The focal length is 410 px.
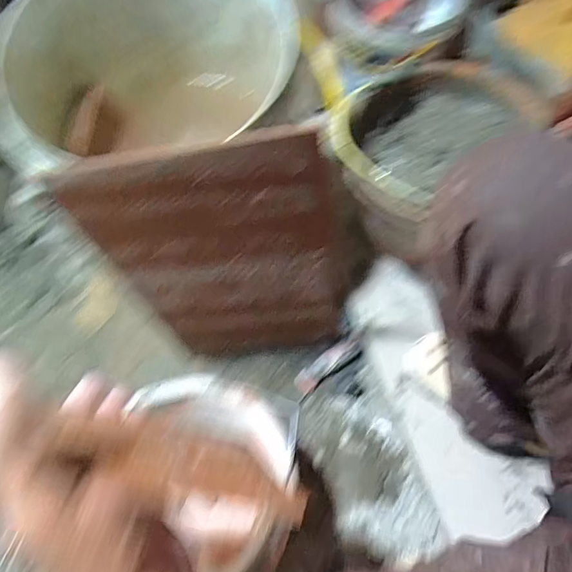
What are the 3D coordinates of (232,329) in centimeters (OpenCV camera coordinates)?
(-7.7, 6.3, 59.4)

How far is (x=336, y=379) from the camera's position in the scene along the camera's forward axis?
2.077 feet

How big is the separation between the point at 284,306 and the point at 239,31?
349 mm

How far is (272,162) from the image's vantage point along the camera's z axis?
331 millimetres

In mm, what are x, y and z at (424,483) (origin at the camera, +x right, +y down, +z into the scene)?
(195, 277, 571)

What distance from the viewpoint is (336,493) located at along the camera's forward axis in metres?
0.579

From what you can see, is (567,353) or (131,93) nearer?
(567,353)

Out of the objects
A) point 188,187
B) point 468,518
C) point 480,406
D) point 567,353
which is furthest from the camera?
point 468,518

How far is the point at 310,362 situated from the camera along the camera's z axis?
2.125ft

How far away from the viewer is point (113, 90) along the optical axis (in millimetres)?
561

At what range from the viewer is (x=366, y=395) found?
2.047ft

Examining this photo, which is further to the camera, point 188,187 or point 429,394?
point 429,394

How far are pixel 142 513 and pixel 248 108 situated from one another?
0.560m

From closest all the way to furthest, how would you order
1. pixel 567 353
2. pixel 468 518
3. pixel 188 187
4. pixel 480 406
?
1. pixel 567 353
2. pixel 188 187
3. pixel 480 406
4. pixel 468 518

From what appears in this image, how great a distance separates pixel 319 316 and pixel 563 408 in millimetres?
314

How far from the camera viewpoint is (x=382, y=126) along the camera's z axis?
0.606 meters

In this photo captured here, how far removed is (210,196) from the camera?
1.194ft

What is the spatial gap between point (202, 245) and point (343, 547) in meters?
0.445

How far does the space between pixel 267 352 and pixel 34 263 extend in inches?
19.63

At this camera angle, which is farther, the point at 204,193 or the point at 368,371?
the point at 368,371

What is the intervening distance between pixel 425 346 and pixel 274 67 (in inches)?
16.78

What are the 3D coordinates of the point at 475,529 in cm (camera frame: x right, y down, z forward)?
(25.0, 32.2, 53.8)

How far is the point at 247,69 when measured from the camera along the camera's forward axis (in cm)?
54.5
